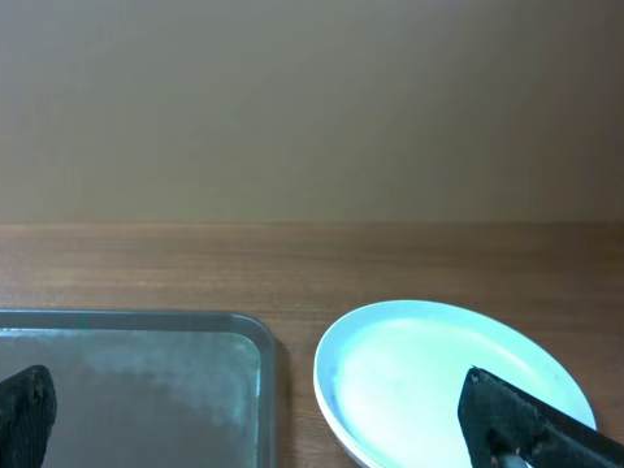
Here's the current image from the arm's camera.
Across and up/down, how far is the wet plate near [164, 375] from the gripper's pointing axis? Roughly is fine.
left: 79 millimetres, down: 183 millimetres
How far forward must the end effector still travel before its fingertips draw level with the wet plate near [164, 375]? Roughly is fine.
198 millimetres
